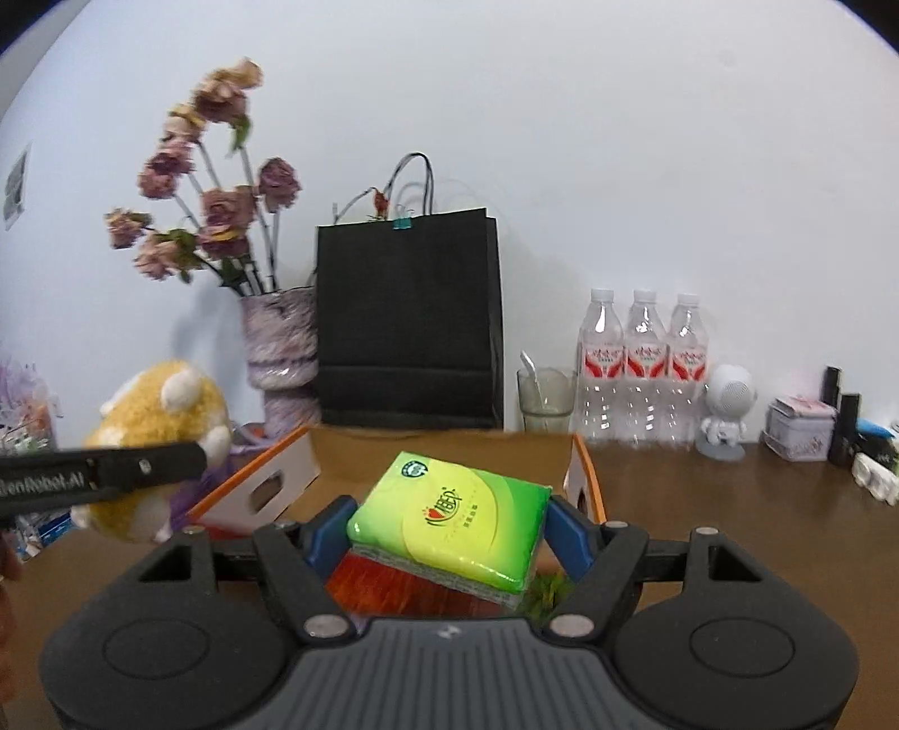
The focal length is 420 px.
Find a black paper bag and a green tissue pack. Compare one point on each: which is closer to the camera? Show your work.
Black paper bag: pixel (410, 295), depth ~ 52.5 cm
Green tissue pack: pixel (450, 518), depth ~ 12.4 cm
Depths: 12.4 < 52.5
Closer: green tissue pack
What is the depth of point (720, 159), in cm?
44.6
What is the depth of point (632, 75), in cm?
43.8
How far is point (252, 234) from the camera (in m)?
0.61
